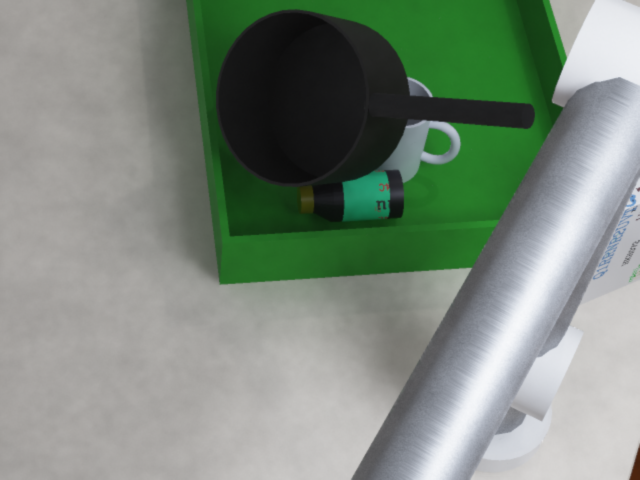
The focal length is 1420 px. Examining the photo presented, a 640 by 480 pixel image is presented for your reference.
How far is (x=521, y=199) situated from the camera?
98.7cm

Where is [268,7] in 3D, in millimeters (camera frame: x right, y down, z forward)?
(-60, -270, 1648)

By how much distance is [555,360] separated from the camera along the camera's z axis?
4.010 ft

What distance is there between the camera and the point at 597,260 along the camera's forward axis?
115.1cm

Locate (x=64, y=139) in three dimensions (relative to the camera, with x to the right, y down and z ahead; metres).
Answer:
(-0.273, -0.108, 1.517)

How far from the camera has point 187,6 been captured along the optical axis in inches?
64.13

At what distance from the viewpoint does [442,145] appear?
155.8 centimetres

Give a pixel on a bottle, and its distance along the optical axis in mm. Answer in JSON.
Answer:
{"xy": [355, 198], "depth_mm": 1451}

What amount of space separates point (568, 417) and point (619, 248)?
17.3 centimetres

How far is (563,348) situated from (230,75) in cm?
43.6

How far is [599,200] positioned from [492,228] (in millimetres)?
438

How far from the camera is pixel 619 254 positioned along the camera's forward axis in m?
1.402

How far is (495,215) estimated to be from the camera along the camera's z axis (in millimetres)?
1512

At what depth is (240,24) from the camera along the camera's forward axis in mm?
1629

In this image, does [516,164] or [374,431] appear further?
[516,164]

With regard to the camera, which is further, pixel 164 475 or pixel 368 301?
pixel 368 301

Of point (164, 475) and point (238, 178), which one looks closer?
point (164, 475)

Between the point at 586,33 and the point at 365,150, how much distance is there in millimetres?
379
